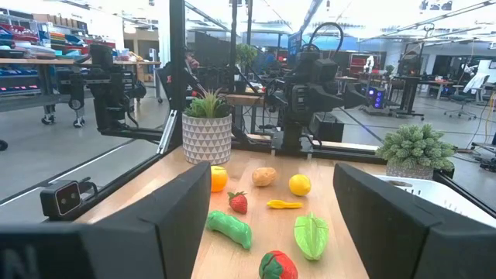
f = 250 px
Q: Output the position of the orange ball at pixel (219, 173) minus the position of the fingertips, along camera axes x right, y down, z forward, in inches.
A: (-2.6, 2.1, 15.9)
